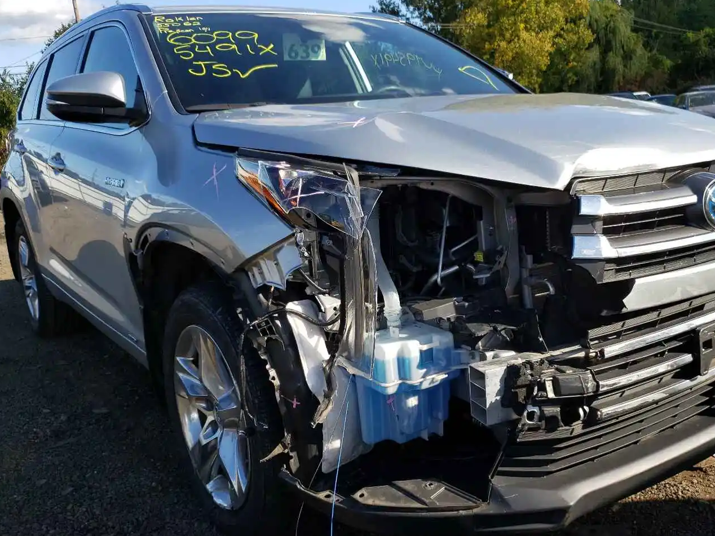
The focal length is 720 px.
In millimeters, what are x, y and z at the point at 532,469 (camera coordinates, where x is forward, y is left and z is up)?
(2025, -497, -572)

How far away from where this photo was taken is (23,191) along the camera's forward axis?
4.91 metres

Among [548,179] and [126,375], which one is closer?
[548,179]

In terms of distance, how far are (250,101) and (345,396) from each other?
1.46 metres

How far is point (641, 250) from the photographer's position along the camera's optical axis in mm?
2037

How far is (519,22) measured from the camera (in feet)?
87.4

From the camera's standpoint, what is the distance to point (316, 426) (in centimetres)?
211

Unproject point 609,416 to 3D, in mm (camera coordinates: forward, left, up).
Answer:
(2046, -727, -429)

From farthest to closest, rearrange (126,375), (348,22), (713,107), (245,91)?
1. (713,107)
2. (126,375)
3. (348,22)
4. (245,91)

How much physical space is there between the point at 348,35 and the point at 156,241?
1.61m

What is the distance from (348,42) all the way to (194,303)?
1761 millimetres

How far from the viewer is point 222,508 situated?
106 inches

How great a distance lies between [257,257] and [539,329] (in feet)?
2.88

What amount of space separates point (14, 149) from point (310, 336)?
4.02 m

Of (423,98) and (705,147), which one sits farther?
(423,98)

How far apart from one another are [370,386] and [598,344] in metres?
0.67

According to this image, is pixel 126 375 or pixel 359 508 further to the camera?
pixel 126 375

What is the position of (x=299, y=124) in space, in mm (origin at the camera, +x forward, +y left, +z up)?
(2404, 191, 474)

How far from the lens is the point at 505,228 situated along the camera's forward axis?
218cm

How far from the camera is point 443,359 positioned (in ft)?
6.63

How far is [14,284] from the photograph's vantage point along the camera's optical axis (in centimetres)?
776

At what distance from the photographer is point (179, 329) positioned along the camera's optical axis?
2739 millimetres

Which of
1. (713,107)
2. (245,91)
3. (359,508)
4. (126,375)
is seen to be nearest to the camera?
(359,508)
